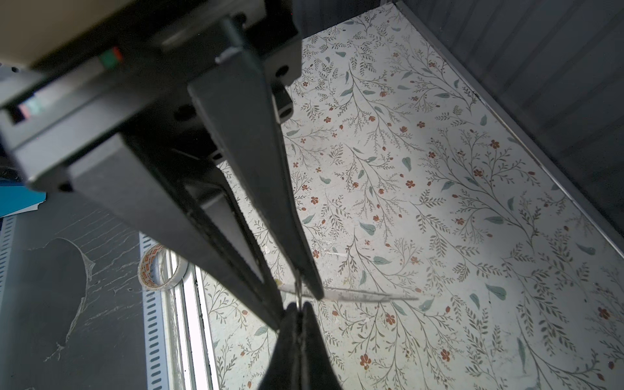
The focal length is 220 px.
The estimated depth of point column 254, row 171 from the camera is 66 millimeters.
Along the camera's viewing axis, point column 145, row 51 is 58 millimeters out.
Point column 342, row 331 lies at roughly 380 millimeters from the camera.
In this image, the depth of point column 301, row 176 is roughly 495 millimeters.
